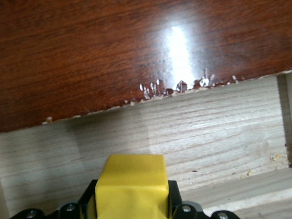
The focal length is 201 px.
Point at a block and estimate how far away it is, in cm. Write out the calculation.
Location: (132, 196)
Edges: (95, 198), (168, 198)
Apparent span = 168 - 95 = 73 px
Real span ≈ 4.7 cm
Depth = focal length × real span / apparent span = 201 × 4.7 / 73 = 12.9 cm
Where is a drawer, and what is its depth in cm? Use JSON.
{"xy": [214, 128], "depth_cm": 20.7}
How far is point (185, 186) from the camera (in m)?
0.208
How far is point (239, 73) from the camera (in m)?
0.115
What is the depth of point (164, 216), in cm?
13.2
